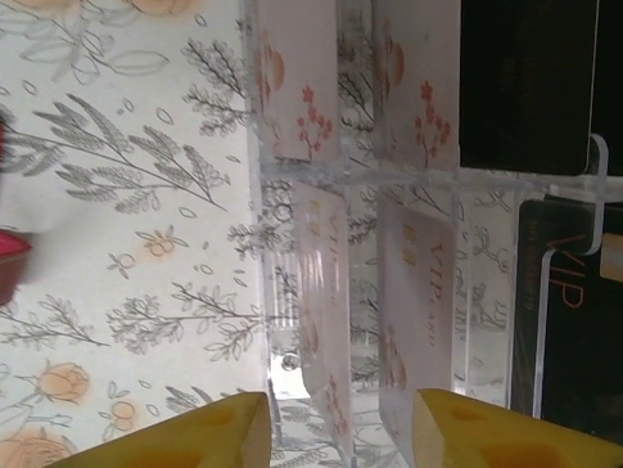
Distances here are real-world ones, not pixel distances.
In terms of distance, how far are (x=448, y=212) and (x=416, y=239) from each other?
0.72 inches

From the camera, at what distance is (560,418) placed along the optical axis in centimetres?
13.2

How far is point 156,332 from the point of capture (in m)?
0.205

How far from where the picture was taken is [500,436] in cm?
7.1

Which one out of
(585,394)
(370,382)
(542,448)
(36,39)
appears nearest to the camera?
(542,448)

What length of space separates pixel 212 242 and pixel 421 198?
0.092 metres

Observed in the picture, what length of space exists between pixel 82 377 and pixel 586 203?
194 millimetres

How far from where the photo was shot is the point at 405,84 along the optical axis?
0.140m

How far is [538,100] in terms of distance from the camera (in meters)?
0.110

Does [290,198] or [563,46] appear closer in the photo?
[563,46]

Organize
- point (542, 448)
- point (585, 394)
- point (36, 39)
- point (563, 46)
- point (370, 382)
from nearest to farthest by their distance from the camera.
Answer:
point (542, 448), point (563, 46), point (585, 394), point (36, 39), point (370, 382)

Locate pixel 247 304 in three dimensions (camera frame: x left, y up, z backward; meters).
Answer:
(0.026, -0.028, -0.205)

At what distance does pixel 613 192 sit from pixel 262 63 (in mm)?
120

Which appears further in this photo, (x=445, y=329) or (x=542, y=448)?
(x=445, y=329)

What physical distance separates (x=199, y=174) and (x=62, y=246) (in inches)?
2.35

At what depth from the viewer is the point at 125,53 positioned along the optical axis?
0.182 m

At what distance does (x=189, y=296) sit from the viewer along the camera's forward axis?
0.666 ft

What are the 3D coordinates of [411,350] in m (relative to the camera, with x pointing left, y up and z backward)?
(-0.030, -0.035, -0.151)

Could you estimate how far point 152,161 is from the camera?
191 millimetres

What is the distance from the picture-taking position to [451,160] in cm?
12.1

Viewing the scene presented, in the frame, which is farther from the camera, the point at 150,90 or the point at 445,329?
the point at 150,90

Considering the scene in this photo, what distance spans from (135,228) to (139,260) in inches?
0.50

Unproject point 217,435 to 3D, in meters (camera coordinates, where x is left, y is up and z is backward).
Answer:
(0.014, -0.029, -0.075)
